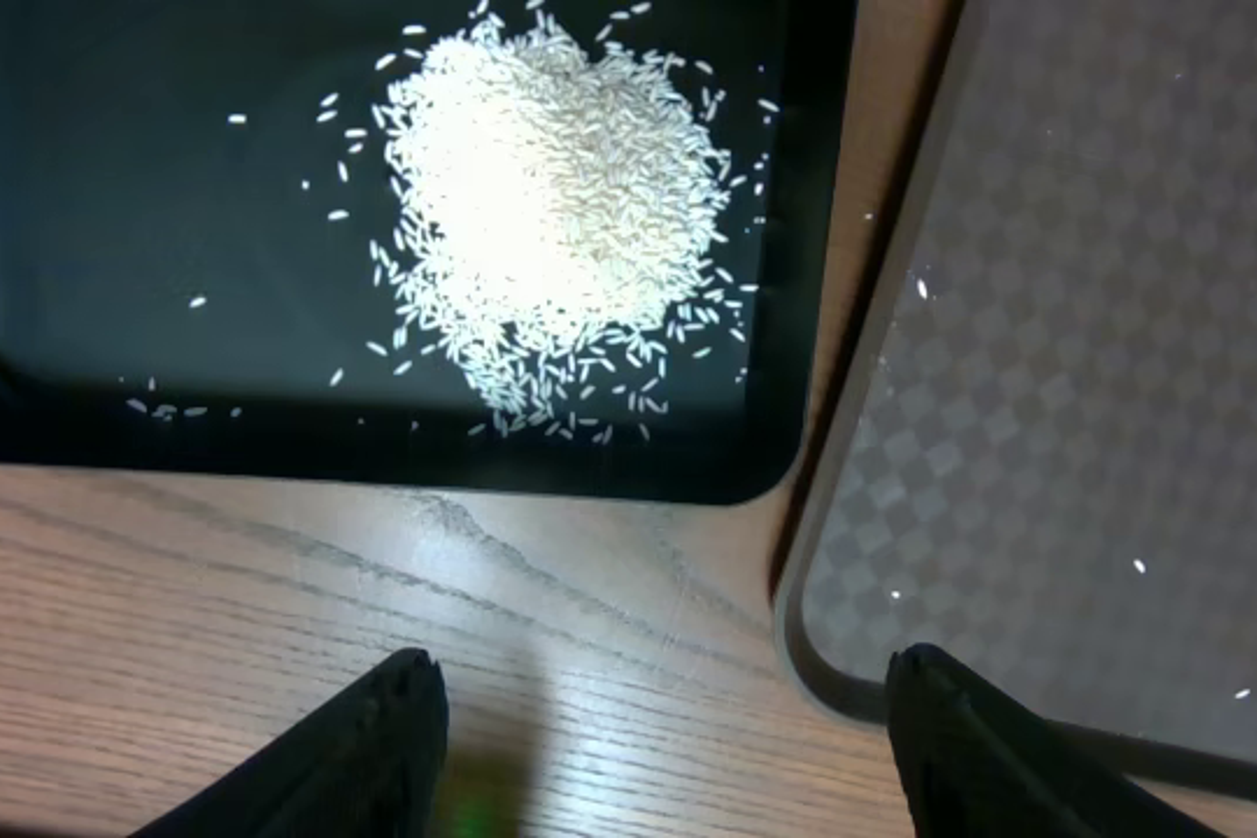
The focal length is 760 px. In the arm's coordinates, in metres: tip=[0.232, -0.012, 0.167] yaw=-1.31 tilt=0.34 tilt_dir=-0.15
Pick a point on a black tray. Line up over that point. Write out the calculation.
Black tray: pixel (112, 208)
Going straight down, the gripper lands at: (587, 443)
Gap right in the image ≈ -0.149 m
Gap up in the image ≈ 0.077 m
Image right, in the arm's axes = (cos(yaw), sin(yaw)) = (cos(-1.31), sin(-1.31)) = (0.258, -0.966)
Image up, in the arm's axes = (-sin(yaw), cos(yaw)) = (0.966, 0.258)
Move = gap right × image right + gap up × image up = -0.149 × (0.258, -0.966) + 0.077 × (0.966, 0.258) = (0.036, 0.164) m
Goal = tip + move = (0.232, -0.012) + (0.036, 0.164) = (0.268, 0.152) m
Distance to move = √(0.036² + 0.164²) = 0.168 m
Lined up before the move (within 0.02 m)? 0.168 ≥ 0.02, so no
